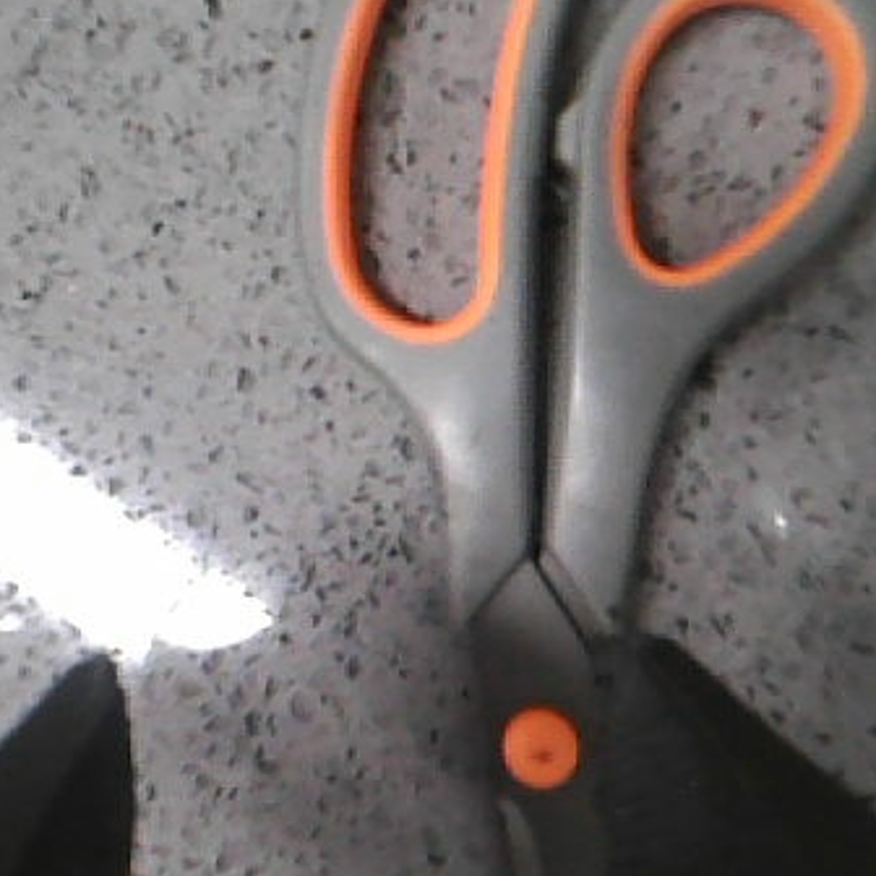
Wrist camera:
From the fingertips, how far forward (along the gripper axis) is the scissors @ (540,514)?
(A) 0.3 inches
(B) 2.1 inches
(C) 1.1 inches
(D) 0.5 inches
B
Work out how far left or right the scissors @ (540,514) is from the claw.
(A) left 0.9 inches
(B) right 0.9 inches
B
